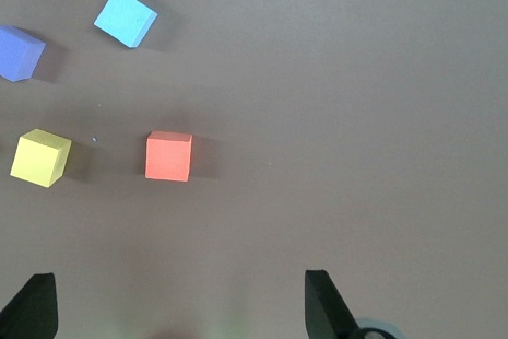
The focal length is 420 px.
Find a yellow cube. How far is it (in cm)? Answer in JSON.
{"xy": [43, 151], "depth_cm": 61.7}
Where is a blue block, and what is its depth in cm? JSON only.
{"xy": [125, 19], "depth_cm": 57.8}
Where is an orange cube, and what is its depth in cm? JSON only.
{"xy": [168, 150], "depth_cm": 61.5}
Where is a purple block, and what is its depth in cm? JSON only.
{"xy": [11, 53], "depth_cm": 59.1}
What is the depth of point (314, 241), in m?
0.70
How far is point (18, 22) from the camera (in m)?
0.64
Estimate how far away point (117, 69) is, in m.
0.65
